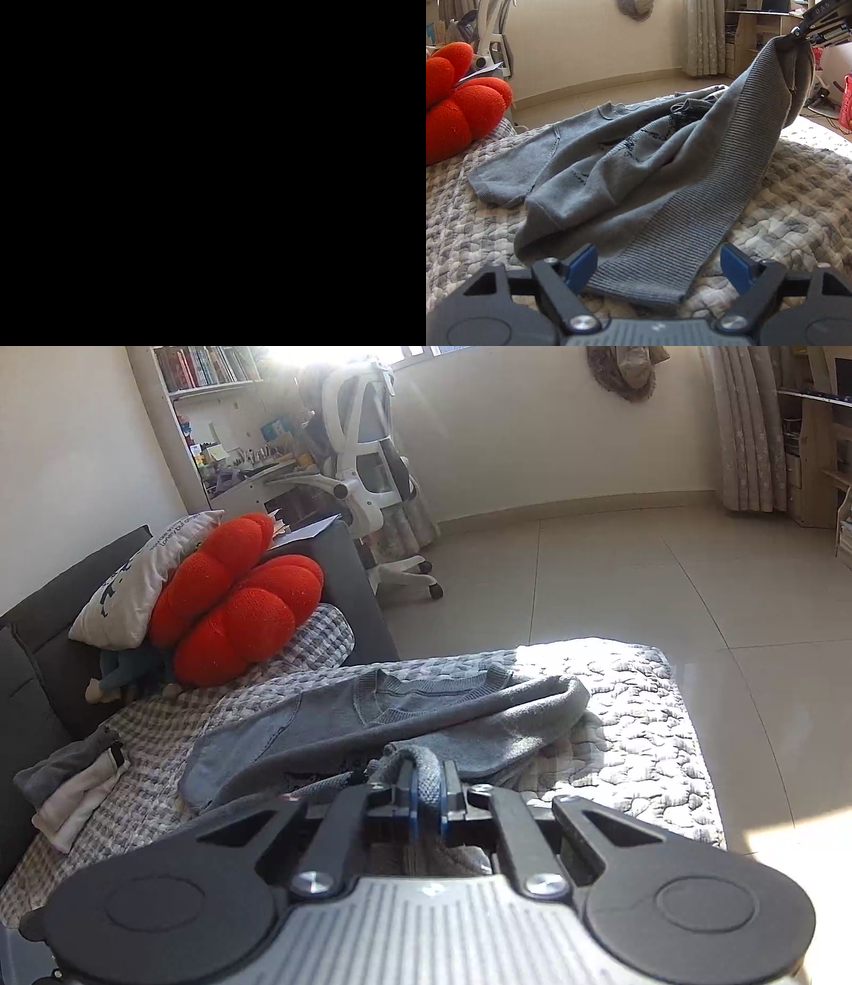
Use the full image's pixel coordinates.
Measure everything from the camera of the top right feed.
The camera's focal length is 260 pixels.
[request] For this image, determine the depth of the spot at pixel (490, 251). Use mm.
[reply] About 226 mm
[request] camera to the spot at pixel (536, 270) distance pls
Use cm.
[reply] About 8.6 cm
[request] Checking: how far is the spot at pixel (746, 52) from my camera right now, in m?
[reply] About 2.168 m
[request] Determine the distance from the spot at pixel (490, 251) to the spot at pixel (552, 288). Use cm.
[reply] About 20.3 cm
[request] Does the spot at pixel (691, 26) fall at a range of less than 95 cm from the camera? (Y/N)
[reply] N
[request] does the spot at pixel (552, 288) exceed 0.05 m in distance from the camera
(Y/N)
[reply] Y
